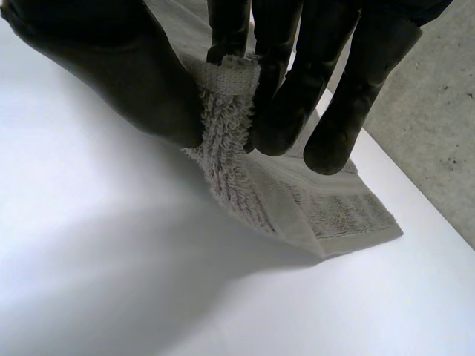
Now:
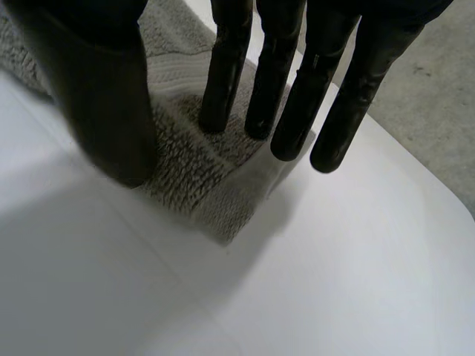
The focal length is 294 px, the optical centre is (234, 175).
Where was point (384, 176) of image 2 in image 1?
out of view
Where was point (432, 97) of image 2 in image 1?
out of view
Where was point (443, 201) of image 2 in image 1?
out of view
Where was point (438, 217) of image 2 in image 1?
out of view
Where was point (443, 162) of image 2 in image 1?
out of view
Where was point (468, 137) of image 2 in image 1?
out of view
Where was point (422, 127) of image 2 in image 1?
out of view
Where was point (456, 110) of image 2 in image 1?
out of view
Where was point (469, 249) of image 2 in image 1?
out of view
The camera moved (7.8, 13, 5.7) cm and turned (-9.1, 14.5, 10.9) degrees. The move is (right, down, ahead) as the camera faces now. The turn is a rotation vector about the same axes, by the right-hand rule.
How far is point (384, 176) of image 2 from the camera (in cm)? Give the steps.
Match in image 1: out of view, so can't triangulate
Depth by eye: about 35.6 cm
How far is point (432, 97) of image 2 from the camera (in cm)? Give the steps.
Match in image 1: out of view, so can't triangulate
Depth by eye: about 49.8 cm
